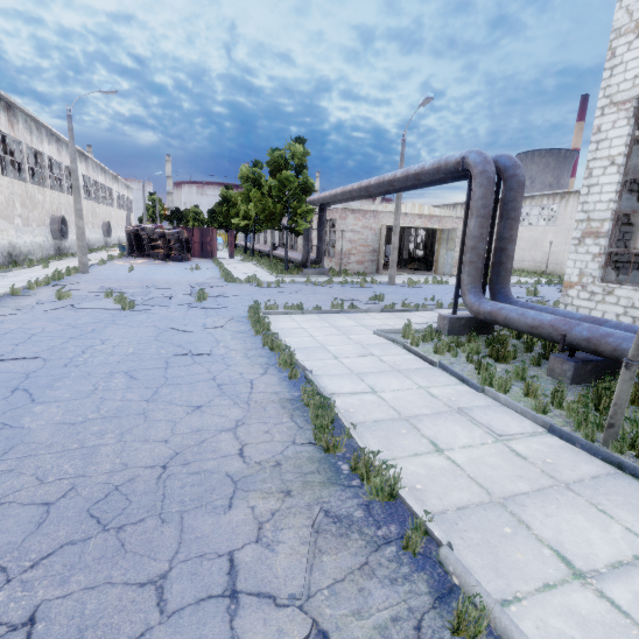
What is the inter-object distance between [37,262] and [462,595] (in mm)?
32891

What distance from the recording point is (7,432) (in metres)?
5.08

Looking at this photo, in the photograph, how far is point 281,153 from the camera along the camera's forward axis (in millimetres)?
24646

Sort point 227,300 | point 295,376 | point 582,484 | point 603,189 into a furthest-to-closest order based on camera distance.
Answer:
point 227,300 → point 603,189 → point 295,376 → point 582,484

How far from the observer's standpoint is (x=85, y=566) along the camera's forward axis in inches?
122

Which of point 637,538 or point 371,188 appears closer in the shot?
point 637,538

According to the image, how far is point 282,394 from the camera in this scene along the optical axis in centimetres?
660

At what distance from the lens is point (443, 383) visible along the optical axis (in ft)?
24.5

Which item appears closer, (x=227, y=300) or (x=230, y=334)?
(x=230, y=334)

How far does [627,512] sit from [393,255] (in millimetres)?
20200

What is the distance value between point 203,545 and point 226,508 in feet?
1.55

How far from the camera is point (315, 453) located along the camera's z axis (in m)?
4.85

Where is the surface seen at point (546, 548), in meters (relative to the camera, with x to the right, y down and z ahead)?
(2.13, 2.15, 3.44)

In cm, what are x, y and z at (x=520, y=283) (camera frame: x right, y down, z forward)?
(1503, -264, 2756)

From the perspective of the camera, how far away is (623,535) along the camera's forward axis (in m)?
3.62

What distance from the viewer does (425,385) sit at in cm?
730

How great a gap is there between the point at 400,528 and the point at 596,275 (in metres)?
11.5

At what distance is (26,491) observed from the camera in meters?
3.96

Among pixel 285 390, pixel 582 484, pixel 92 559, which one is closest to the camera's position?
pixel 92 559

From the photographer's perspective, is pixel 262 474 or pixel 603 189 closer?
pixel 262 474

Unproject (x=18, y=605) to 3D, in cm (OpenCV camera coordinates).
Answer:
(-221, 211, 277)

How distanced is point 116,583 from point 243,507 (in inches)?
47.5

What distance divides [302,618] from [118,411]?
4357 mm
